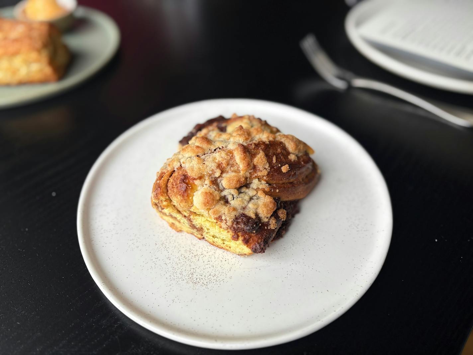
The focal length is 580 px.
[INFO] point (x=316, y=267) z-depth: 0.377 m
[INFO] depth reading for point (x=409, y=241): 0.402 m
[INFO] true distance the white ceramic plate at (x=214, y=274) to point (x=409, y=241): 0.137 m
